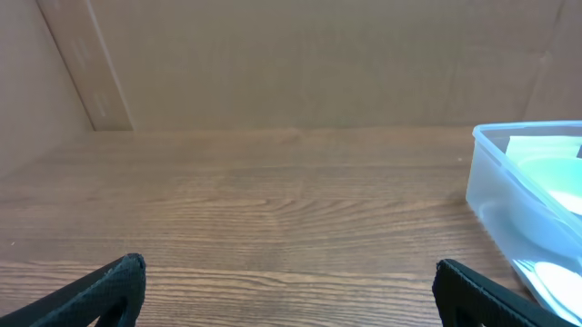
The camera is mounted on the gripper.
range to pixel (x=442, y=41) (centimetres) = 51.2
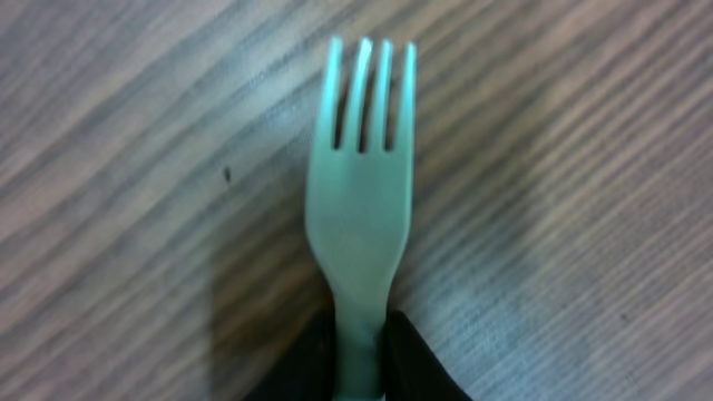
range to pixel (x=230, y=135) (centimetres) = 9.1
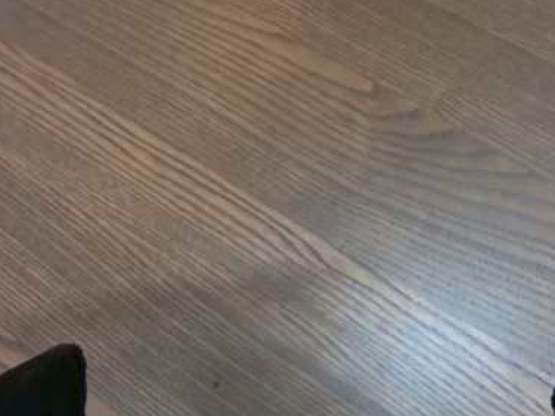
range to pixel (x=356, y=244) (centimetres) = 32.2
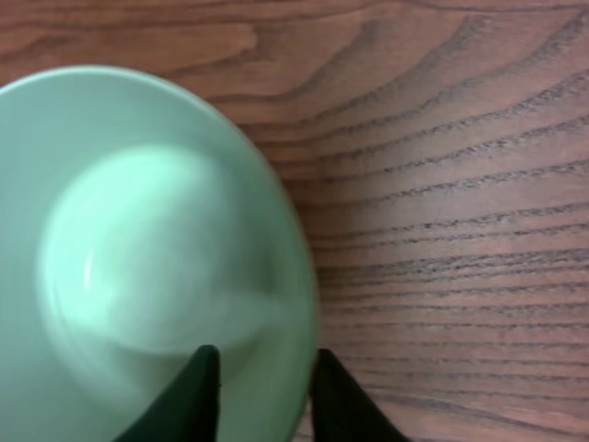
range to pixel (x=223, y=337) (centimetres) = 12.8
